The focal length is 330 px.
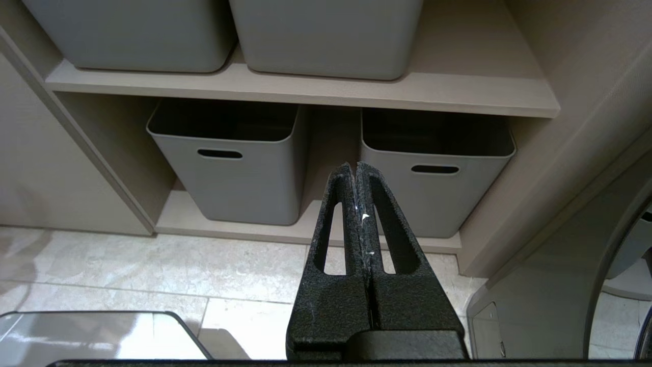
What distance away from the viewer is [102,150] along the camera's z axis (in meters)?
0.59

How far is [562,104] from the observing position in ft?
1.48

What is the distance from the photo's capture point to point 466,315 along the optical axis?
0.71 m

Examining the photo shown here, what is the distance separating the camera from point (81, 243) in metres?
0.80

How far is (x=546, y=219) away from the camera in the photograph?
555mm

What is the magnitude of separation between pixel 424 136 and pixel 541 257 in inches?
18.68

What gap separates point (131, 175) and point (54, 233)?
34.2 cm

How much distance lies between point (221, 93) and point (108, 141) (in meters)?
0.29

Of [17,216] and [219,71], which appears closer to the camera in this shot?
[219,71]

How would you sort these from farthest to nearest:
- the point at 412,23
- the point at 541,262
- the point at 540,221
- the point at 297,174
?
the point at 297,174, the point at 540,221, the point at 541,262, the point at 412,23

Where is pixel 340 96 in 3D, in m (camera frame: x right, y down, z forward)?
(0.018, -0.123, 0.454)

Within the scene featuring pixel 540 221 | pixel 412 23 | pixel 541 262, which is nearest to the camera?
pixel 412 23

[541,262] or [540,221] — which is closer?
[541,262]

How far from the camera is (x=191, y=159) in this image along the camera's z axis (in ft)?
1.99

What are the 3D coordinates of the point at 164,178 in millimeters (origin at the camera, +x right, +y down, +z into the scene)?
(-403, -19, 814)

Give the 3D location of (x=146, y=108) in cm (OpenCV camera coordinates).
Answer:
(-38.5, -16.5, 69.8)

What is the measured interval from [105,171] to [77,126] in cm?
10.9

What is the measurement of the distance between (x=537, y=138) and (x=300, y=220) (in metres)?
0.52

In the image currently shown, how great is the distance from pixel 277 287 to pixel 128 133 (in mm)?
451

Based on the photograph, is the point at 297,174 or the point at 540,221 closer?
the point at 540,221

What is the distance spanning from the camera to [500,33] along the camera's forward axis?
0.56m

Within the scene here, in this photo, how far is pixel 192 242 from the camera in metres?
0.81

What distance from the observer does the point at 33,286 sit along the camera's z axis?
740 millimetres
